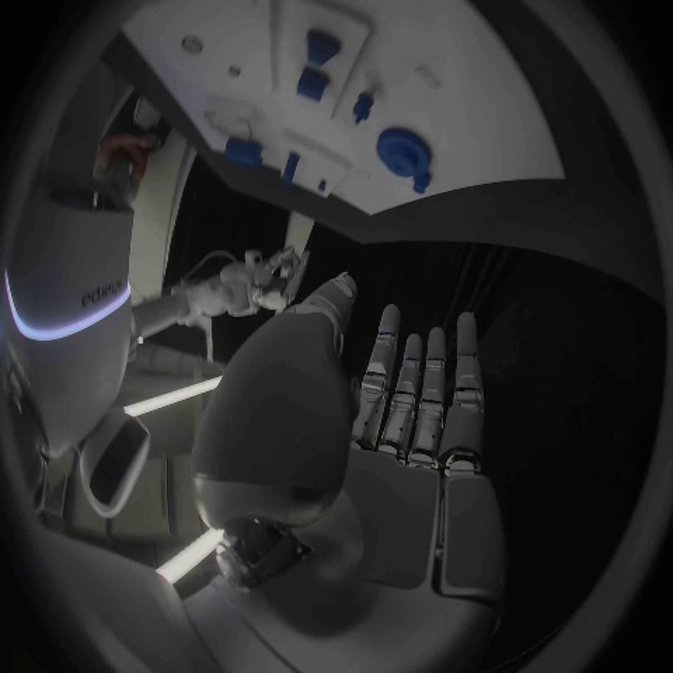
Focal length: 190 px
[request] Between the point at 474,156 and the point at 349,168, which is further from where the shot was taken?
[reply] the point at 349,168
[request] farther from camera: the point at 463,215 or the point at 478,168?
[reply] the point at 463,215
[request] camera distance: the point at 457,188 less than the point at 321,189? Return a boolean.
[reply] true
